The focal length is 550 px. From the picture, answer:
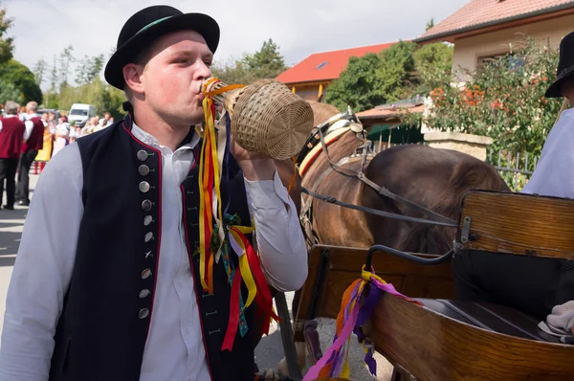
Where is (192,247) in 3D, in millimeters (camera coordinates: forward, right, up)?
(1580, -269, -162)

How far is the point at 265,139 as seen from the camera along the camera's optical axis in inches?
52.3

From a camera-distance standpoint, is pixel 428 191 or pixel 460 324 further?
pixel 428 191

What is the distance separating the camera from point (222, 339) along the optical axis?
1572mm

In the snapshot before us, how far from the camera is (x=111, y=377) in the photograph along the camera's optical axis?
4.71 ft

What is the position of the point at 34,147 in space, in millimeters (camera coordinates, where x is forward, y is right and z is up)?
(10477, -4764, 805)

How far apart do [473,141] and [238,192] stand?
5.15 meters

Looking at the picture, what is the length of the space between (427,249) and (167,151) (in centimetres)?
208

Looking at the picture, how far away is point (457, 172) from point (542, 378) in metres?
2.10

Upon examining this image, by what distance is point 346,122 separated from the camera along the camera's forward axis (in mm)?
4973

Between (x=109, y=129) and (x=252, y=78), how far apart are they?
46.0m

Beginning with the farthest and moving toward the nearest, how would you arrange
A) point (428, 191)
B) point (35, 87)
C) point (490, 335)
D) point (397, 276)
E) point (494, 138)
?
point (35, 87) → point (494, 138) → point (428, 191) → point (397, 276) → point (490, 335)

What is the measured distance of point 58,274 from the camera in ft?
4.75

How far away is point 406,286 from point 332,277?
40cm

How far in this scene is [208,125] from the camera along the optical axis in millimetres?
1550

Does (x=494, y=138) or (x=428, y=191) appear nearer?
(x=428, y=191)

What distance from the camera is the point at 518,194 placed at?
140 cm

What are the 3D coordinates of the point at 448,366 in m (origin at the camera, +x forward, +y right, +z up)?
(1.43, 0.42, -0.45)

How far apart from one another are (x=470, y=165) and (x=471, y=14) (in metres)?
16.3

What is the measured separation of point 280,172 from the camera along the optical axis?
2721 mm

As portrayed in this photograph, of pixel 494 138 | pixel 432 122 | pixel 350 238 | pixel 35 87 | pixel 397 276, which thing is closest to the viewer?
pixel 397 276

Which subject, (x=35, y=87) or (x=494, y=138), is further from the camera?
(x=35, y=87)

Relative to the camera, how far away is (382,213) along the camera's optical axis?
3365 millimetres
